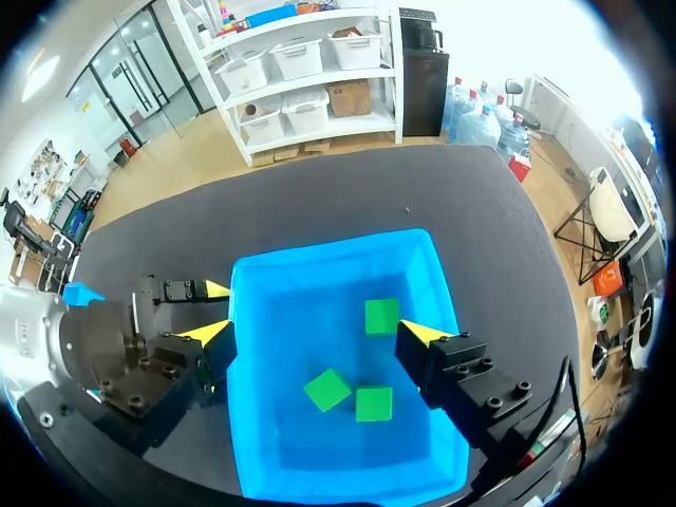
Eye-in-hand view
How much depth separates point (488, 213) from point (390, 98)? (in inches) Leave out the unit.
44.6

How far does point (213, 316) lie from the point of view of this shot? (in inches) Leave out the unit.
9.5

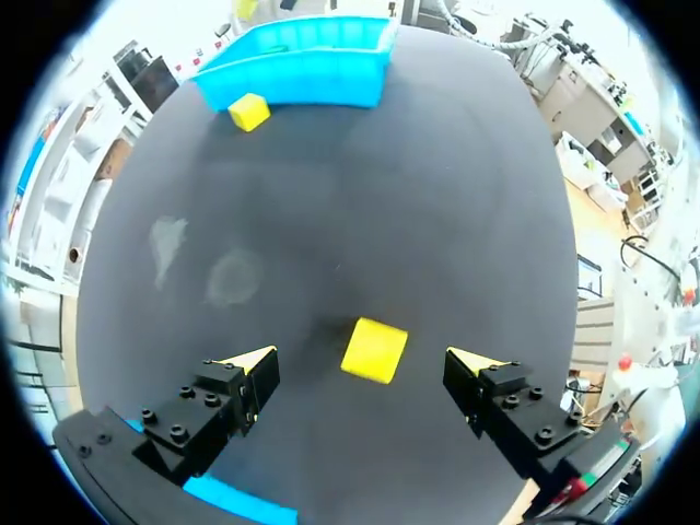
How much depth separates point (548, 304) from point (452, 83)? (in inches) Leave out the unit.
2.6

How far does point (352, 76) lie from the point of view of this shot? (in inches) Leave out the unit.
6.4

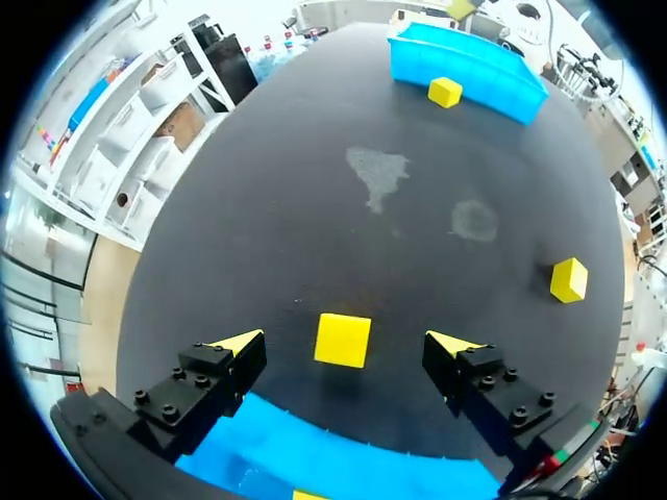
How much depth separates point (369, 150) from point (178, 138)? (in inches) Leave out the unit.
30.8

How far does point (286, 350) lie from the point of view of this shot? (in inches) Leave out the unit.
6.0

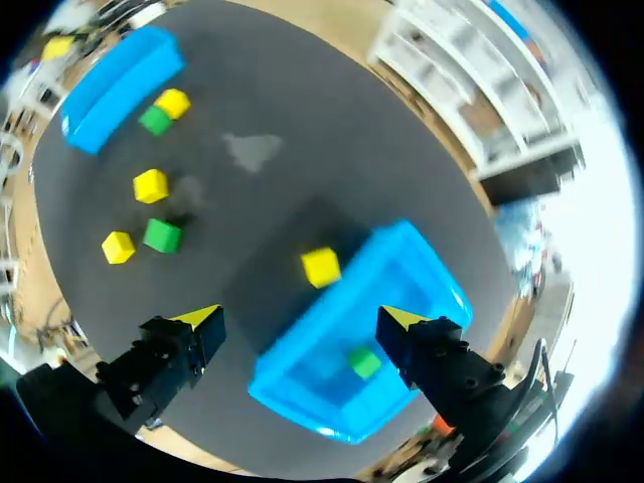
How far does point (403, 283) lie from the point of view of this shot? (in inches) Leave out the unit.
9.7

